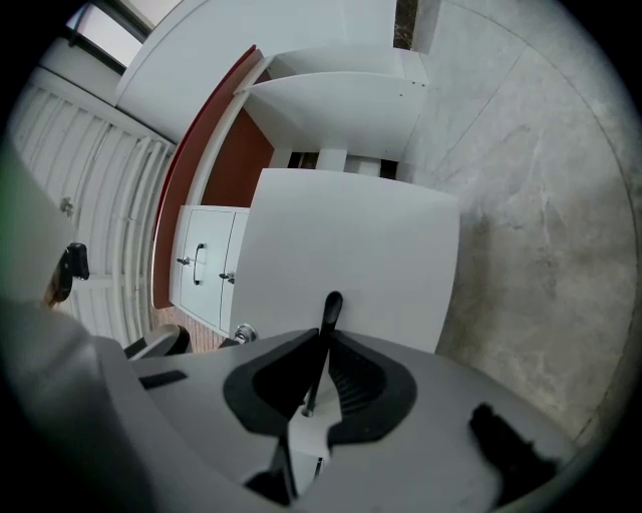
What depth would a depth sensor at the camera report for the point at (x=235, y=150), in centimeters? approximately 52 centimeters
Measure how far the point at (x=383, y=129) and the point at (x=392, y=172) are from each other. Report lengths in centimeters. approximately 30 centimeters
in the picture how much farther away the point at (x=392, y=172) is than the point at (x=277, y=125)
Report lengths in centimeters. approximately 18 centimeters
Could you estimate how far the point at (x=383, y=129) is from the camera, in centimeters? approximately 50 centimeters
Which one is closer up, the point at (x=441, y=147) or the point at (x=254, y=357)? the point at (x=254, y=357)
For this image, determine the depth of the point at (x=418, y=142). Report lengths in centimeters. approximately 40 centimeters
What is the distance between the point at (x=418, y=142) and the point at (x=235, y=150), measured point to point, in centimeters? approximately 72 centimeters
